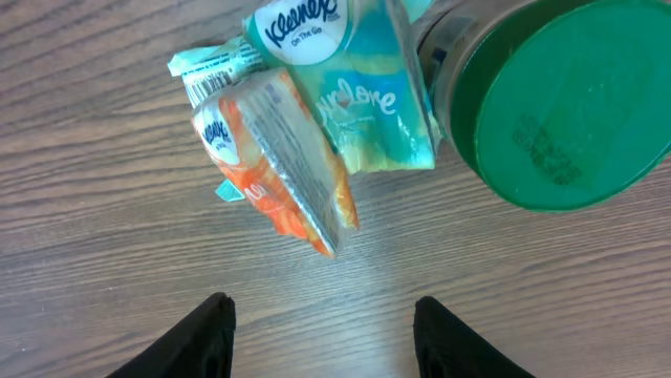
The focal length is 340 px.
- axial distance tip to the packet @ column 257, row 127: 3.9 centimeters
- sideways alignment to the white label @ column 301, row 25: 1.0 centimeters left
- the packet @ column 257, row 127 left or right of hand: left
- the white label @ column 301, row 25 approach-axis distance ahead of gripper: 4.8 centimeters
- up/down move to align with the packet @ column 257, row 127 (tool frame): 4.2 centimeters up
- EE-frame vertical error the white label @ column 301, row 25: 7.3 centimeters up
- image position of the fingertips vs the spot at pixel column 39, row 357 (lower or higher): higher
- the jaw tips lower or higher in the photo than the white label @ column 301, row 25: lower
